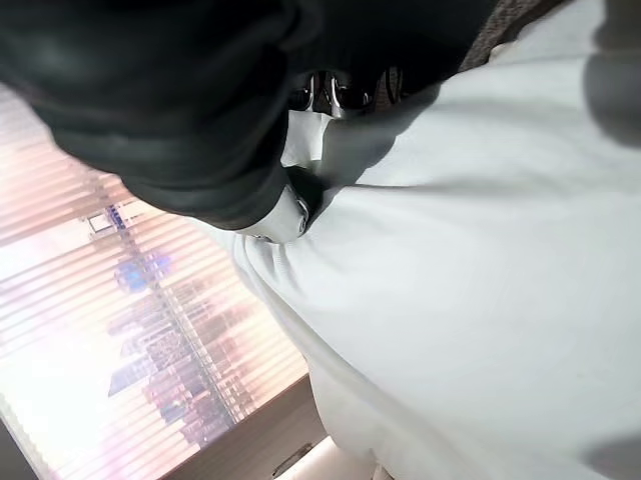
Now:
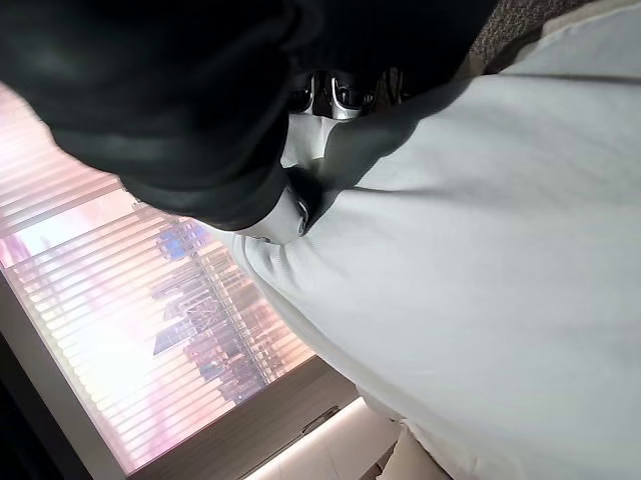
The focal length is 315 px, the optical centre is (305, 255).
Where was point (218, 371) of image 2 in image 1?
[181, 411]
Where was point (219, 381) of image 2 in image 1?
[182, 422]
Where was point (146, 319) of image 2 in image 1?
[101, 358]
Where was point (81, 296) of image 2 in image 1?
[28, 335]
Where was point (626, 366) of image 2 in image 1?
out of view
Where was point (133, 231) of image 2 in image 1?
[89, 262]
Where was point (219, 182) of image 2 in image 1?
on the gripper
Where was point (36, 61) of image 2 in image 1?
on the gripper
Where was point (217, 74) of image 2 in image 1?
on the gripper
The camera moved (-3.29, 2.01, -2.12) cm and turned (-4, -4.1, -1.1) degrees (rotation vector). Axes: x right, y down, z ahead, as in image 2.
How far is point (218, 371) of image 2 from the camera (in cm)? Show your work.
Match in image 1: (181, 411)
Lens distortion: small
With the camera's turn undone = (181, 411) rotated by (4, 4.1, 1.1) degrees = (207, 379)
Parallax in x = 207 - 218 = -11 px
Pixels from centre = 207 - 305 = -98 px
Depth = (focal length · move right - pixels from centre · move ahead) / parallax = (315 · (-3.29) - (-98) · (-2.12)) / (-11) = (-1036.35 - 207.76) / (-11) = -1244.11 / (-11) = 113.1 cm
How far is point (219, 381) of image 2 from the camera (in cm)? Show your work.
Match in image 1: (182, 422)
Lens distortion: small
With the camera's turn undone = (182, 422) rotated by (4, 4.1, 1.1) degrees = (208, 389)
Parallax in x = 208 - 219 = -11 px
Pixels from centre = 208 - 305 = -97 px
Depth = (focal length · move right - pixels from centre · move ahead) / parallax = (315 · (-3.29) - (-97) · (-2.12)) / (-11) = (-1036.35 - 205.64) / (-11) = -1241.99 / (-11) = 112.9 cm
